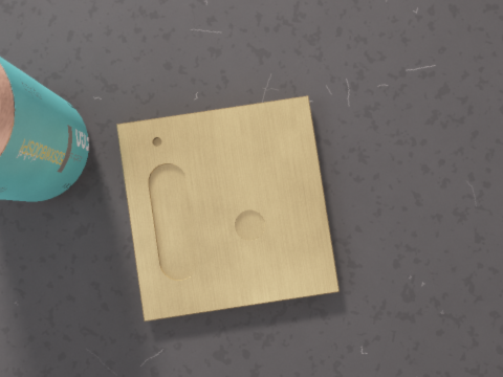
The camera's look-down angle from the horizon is 87°.
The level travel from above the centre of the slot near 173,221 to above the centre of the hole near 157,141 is 5 cm.
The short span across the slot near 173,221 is 2 cm.
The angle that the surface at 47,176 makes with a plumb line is 0°.
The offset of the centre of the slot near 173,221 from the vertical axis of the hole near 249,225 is 4 cm.
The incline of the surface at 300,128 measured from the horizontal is 0°.
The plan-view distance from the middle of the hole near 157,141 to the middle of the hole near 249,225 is 7 cm.
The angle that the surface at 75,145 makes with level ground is 90°.
